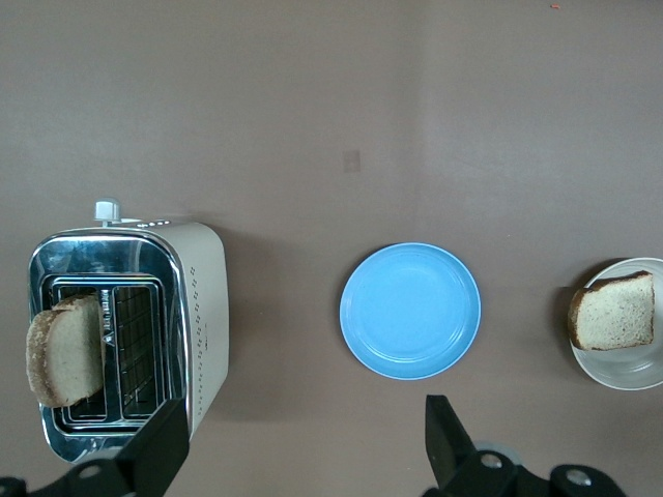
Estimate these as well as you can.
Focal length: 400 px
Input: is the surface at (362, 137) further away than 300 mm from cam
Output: Yes
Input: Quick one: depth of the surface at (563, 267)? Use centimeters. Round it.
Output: About 58 cm
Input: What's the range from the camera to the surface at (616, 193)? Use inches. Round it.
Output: About 22 in
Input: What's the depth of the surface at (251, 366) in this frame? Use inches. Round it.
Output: About 23 in
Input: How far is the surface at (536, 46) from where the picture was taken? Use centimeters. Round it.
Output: About 54 cm
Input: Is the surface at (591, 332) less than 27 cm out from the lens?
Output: No
